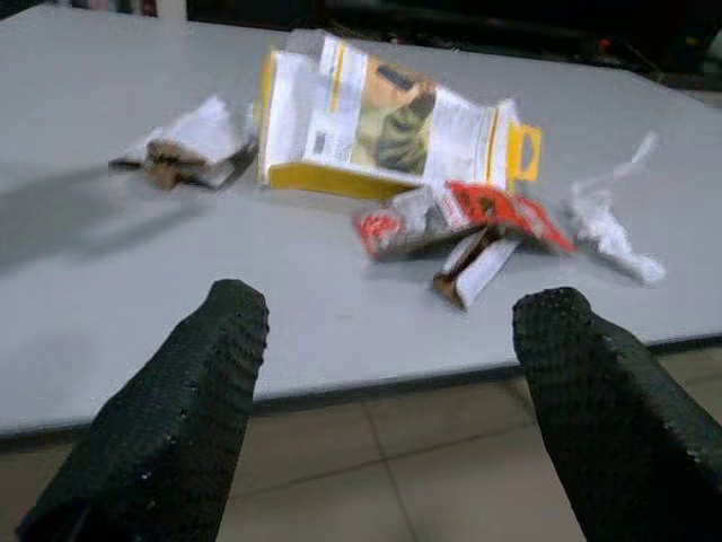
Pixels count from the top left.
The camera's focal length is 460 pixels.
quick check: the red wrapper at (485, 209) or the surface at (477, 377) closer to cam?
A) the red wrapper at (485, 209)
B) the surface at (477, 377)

B

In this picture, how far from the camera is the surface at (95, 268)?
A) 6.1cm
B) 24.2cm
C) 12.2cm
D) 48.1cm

B

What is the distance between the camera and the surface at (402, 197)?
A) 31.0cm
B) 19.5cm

A

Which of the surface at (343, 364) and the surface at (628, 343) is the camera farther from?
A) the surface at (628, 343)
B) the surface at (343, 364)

B

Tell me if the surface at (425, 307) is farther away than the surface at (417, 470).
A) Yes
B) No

B

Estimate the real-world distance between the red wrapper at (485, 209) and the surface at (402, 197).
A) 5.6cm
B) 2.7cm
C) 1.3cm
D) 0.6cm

A

